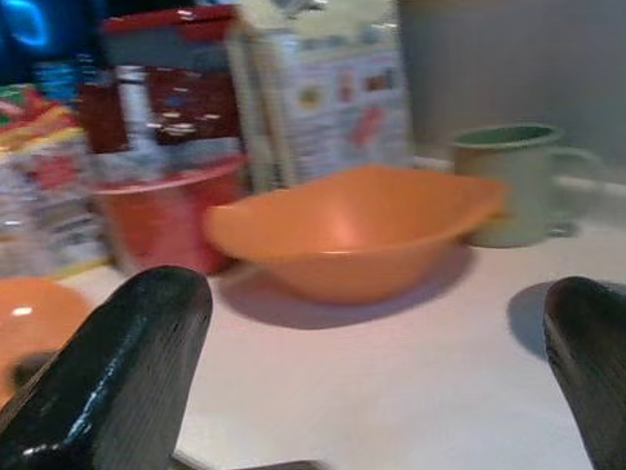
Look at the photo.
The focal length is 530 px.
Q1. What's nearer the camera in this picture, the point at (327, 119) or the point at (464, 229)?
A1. The point at (464, 229).

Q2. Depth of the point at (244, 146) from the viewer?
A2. 20.0 in.

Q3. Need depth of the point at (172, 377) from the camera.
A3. 3.2 in.

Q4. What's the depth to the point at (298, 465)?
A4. 8.1 in.

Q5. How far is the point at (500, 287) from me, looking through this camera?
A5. 13.1 in.

